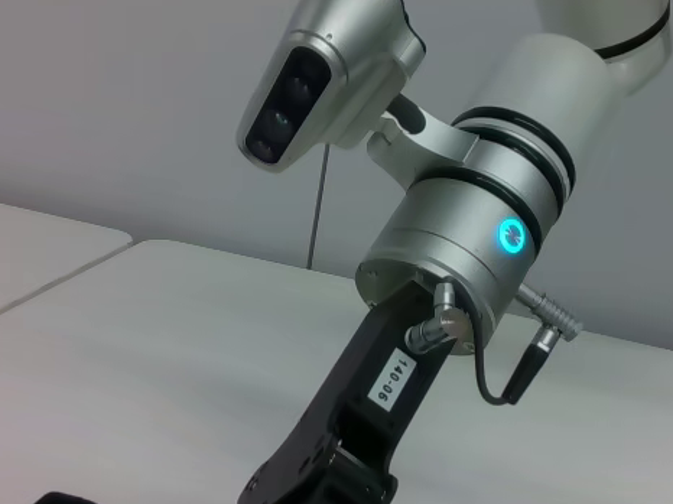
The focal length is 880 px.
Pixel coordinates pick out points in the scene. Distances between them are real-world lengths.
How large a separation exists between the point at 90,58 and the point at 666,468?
62.1 cm

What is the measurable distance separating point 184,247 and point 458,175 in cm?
50.8

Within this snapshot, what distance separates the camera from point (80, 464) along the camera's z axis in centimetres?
46.2

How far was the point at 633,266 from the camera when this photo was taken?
79.7cm

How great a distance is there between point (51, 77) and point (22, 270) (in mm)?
237

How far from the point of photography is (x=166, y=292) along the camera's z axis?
0.72 metres

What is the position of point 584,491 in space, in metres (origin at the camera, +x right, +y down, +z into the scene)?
(0.144, 0.140, 0.514)

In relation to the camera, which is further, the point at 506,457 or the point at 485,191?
the point at 506,457

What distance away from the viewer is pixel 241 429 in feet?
1.72

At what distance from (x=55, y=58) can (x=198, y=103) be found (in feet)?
0.48

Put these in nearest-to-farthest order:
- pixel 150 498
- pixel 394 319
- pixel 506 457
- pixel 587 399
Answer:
pixel 394 319, pixel 150 498, pixel 506 457, pixel 587 399

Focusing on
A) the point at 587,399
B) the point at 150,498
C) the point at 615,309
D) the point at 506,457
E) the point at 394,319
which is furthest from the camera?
the point at 615,309

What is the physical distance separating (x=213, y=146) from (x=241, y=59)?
0.09m

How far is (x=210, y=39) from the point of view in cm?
82.4

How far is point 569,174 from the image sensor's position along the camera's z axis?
1.282 ft

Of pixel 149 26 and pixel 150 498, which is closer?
pixel 150 498

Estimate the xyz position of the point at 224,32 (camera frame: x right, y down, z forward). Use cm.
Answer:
(-10.3, -20.3, 82.0)

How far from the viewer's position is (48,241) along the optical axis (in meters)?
0.79

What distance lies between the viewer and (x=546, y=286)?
817mm

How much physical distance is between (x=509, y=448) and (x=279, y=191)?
384 millimetres

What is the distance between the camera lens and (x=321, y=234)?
85.2cm

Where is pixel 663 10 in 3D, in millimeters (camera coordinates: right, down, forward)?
(163, -120, 445)

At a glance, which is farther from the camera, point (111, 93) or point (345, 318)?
point (111, 93)
